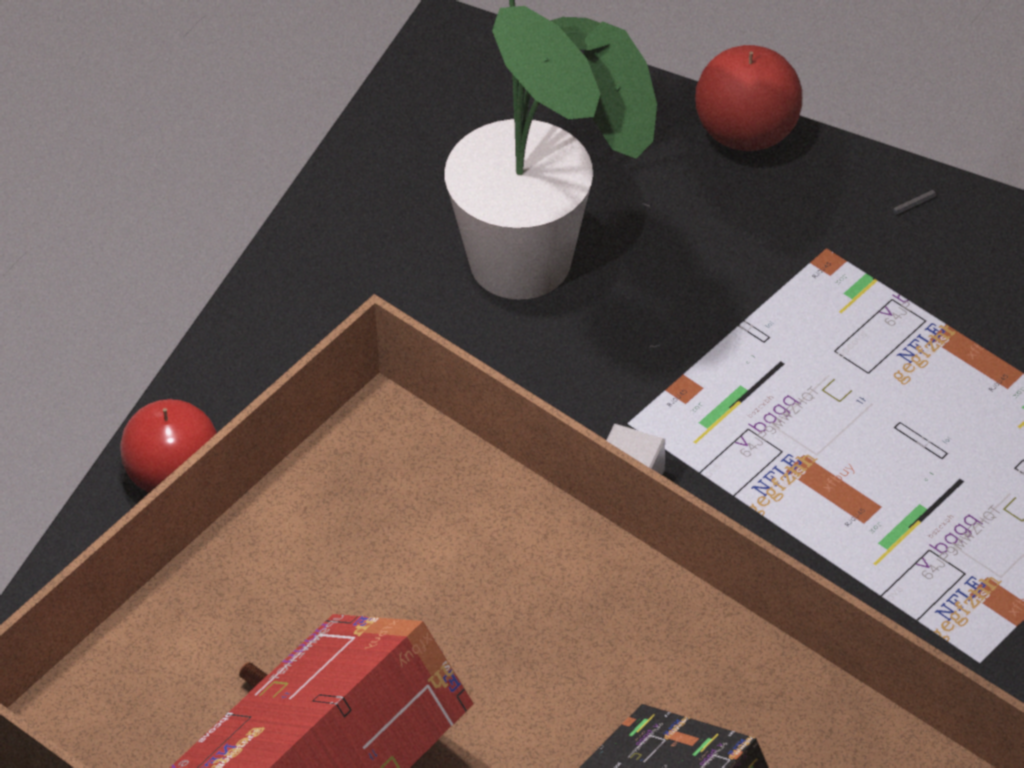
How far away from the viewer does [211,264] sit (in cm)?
370.0

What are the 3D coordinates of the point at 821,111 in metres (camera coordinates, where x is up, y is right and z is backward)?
(0.266, 0.302, -3.818)

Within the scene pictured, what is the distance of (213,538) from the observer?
255.7cm

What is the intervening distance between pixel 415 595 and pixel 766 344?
317mm

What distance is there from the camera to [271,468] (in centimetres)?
259.2

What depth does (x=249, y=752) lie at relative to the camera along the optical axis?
92.08 inches

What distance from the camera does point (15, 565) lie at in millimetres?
3473

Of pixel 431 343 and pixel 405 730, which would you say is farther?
pixel 431 343

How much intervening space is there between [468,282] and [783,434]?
0.252m

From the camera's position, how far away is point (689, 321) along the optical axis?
2.675m

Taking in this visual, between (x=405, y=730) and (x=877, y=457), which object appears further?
(x=877, y=457)

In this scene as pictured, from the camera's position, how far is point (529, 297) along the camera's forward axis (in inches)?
105.88

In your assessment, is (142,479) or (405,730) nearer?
(405,730)

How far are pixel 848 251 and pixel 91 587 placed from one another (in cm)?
59.5

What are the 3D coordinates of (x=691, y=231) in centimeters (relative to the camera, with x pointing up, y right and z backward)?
(10.6, 12.5, -272.8)

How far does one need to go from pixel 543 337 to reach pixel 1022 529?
1.165 ft

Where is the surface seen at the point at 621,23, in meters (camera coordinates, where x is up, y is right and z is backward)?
(0.360, 0.109, -3.899)

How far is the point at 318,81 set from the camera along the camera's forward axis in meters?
3.854

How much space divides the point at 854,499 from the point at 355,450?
0.332 m

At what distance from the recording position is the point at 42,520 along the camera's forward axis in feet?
11.500

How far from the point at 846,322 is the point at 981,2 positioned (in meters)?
1.307
